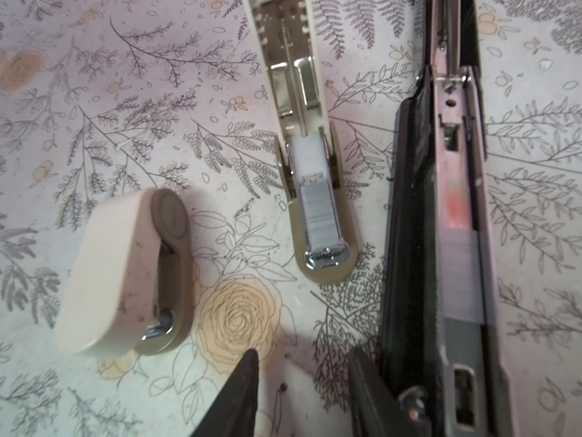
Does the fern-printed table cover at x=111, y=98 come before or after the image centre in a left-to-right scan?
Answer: before
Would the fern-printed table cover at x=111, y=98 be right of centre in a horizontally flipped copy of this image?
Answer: yes
